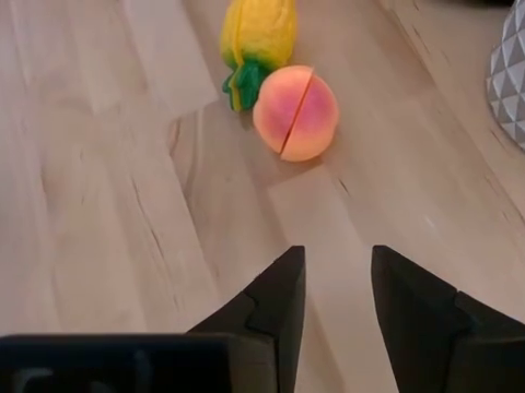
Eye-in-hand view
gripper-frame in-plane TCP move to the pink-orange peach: left: 19 millimetres, then up: 33 millimetres
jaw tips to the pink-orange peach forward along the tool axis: 104 millimetres
